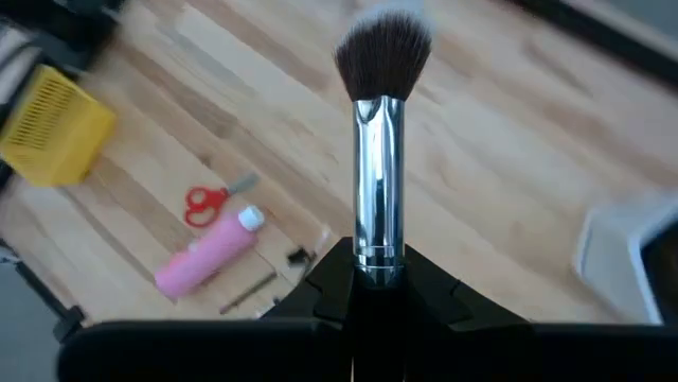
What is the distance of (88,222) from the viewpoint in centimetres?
53.9

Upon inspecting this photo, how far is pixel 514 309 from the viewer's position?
0.395 metres

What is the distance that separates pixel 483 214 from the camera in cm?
41.0

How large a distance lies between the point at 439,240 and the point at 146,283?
42.3 cm

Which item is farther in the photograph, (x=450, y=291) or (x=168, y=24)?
(x=168, y=24)

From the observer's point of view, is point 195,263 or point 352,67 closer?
point 352,67

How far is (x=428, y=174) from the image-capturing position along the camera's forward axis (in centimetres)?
42.8

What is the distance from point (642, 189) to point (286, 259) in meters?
0.423

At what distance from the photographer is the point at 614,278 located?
292 millimetres

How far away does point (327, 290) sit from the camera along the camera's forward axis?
0.232ft

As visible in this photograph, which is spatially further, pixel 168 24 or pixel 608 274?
pixel 168 24

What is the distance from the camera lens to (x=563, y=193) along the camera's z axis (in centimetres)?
39.2

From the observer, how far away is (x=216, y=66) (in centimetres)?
50.7

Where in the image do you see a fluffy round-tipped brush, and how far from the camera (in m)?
[378,159], 0.084 m

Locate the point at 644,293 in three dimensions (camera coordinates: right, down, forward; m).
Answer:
(0.223, 0.073, 0.251)

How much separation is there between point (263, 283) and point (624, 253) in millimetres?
390

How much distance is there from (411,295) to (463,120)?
390mm

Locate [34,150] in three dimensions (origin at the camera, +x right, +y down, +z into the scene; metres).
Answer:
(-0.494, -0.070, 0.551)
